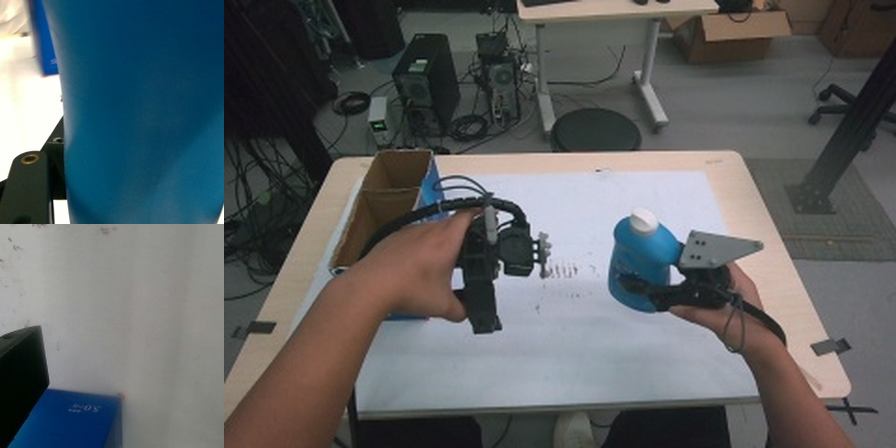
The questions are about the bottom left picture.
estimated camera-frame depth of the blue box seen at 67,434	26.7 cm
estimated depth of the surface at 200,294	25.6 cm
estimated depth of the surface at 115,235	25.7 cm
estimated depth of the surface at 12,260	29.3 cm
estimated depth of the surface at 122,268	26.7 cm
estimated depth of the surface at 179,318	27.1 cm
